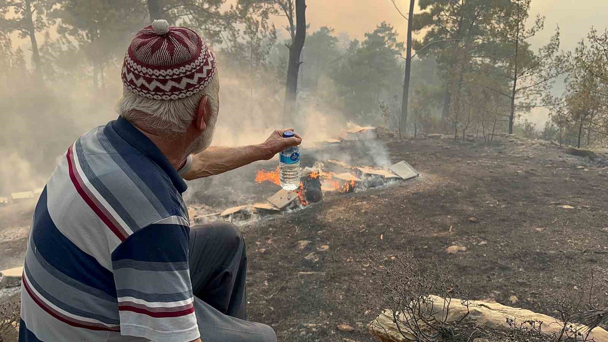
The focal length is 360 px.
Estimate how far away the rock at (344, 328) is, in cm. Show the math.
Endpoints: (336, 327), (354, 329)
Actual span ~ 16.1 cm
Span in the image = sqrt((354 - 336)**2 + (329 - 327)**2) = 18 px
Distance from the camera = focal length * actual span / span in the image = 360 * 16.1 / 18 = 322.0 cm
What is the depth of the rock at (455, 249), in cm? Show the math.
Endpoints: (446, 251), (466, 247)
Actual span ~ 25.2 cm
Span in the image = sqrt((466 - 446)**2 + (251 - 247)**2) = 20 px
Distance from the camera = focal length * actual span / span in the image = 360 * 25.2 / 20 = 453.6 cm
